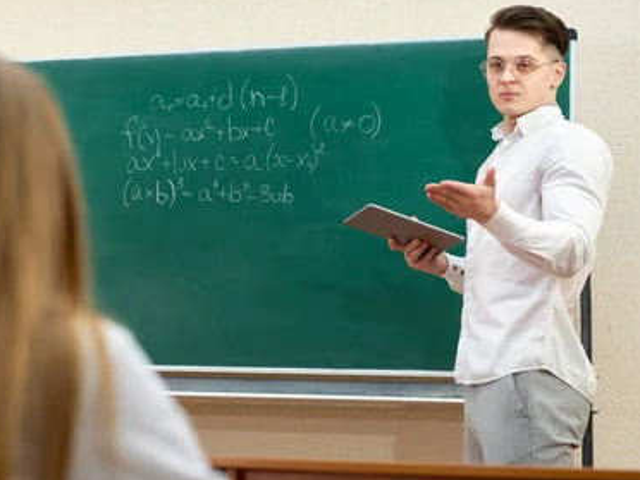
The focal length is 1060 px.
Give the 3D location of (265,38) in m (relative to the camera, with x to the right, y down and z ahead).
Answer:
(-0.18, -0.67, 3.55)

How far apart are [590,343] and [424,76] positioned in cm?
96

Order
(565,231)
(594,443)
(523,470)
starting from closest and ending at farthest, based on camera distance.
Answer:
(523,470) → (565,231) → (594,443)

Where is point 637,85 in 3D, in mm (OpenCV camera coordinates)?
(963, -470, 3318)

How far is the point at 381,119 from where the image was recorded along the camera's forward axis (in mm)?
3340

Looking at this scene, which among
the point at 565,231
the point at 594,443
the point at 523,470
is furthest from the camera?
the point at 594,443

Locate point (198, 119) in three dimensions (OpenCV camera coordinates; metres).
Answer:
(-0.40, -0.39, 3.46)

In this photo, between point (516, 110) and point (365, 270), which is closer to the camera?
point (516, 110)

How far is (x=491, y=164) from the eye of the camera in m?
2.71

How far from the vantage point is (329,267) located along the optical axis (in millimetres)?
3282

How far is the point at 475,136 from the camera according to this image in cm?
327

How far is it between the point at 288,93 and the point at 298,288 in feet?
2.06

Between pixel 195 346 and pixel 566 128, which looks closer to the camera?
pixel 566 128

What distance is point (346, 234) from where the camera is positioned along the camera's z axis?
10.8ft

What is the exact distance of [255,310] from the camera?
330 cm

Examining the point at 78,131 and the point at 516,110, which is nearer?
the point at 516,110

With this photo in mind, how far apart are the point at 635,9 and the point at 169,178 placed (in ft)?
5.06

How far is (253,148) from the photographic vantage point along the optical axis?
11.1 feet

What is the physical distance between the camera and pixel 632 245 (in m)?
3.25

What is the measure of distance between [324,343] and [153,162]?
83 cm

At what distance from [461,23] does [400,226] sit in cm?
118

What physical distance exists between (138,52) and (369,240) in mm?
1054

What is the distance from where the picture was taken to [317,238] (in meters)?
3.31
